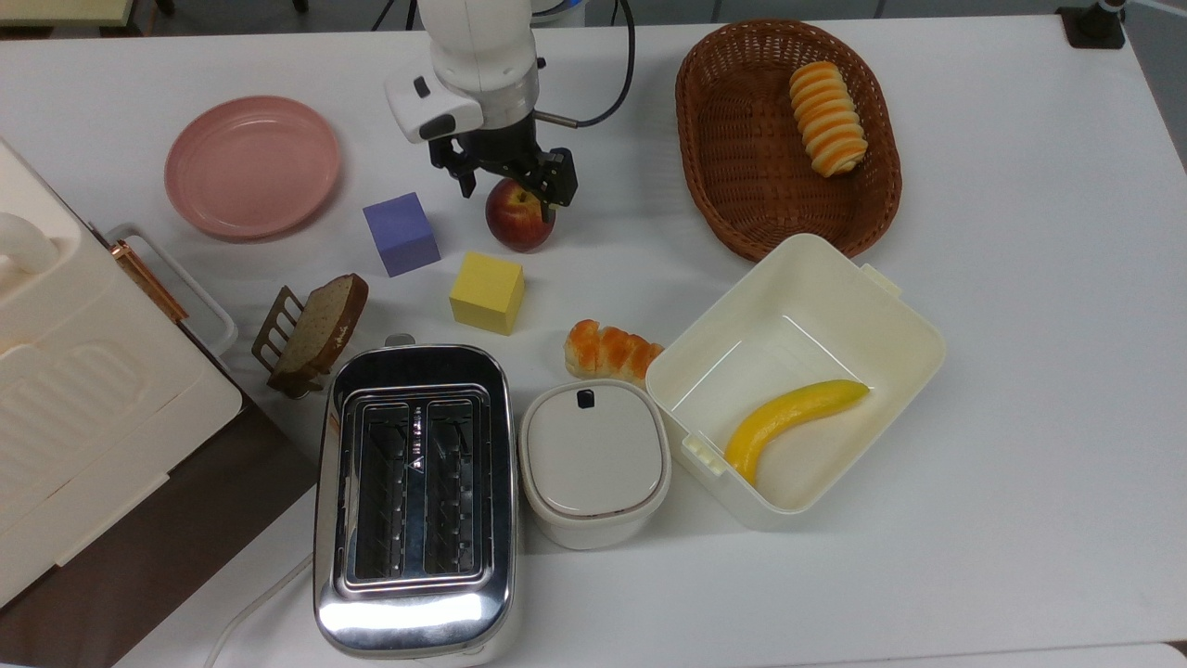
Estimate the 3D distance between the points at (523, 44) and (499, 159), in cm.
12.8
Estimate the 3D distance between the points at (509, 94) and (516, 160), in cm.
11.6
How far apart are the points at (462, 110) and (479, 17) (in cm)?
9.8
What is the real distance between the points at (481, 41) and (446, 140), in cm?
20.1
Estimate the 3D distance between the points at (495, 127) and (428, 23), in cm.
12.1
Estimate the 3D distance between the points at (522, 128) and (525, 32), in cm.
10.6
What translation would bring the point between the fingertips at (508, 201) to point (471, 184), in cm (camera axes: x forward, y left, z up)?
0.0, 4.0, 1.9
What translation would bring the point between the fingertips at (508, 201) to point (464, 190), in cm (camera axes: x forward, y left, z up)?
-0.8, 4.7, 1.1
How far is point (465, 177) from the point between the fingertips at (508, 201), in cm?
5.4
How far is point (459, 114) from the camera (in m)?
0.693
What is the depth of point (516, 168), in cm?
80.3
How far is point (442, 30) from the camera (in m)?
0.623
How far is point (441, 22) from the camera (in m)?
0.616
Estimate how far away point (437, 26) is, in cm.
62.4
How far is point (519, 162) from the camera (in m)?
0.798
